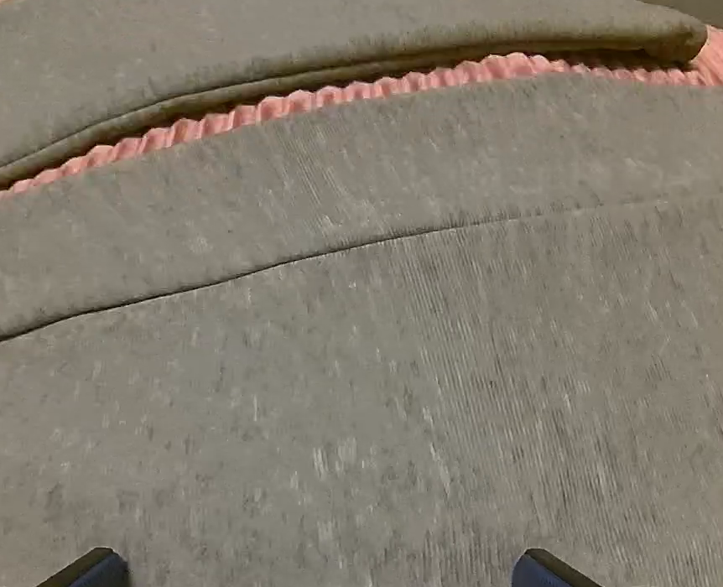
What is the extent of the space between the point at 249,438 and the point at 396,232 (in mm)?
86

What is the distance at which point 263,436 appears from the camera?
0.520 feet

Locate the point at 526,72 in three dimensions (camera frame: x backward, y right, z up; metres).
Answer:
(-0.281, 0.080, 0.109)

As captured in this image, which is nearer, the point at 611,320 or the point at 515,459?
the point at 515,459

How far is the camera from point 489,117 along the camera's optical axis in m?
0.25

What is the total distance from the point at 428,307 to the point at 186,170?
0.378ft

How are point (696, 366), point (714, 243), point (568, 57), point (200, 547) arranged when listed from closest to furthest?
point (200, 547) → point (696, 366) → point (714, 243) → point (568, 57)

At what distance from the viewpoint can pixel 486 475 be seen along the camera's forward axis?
149 mm

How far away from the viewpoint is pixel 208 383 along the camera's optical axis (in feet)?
0.56

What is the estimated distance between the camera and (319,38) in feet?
0.96

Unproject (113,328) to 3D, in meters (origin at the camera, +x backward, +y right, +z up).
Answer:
(-0.187, -0.079, -0.009)

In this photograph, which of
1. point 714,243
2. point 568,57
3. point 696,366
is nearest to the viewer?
point 696,366

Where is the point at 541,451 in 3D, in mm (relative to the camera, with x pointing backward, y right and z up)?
(-154, 48, -40)

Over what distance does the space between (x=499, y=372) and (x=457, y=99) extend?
13.6 centimetres

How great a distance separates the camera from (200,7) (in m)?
0.34

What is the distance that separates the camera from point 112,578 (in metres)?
0.12

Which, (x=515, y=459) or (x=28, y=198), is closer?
(x=515, y=459)

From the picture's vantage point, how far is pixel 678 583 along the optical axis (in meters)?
0.13

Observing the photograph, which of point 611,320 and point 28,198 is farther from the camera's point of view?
point 28,198

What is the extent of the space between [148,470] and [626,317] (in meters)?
0.15

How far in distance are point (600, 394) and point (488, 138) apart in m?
0.12

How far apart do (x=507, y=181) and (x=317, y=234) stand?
0.239 feet

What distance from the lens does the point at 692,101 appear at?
0.27 meters
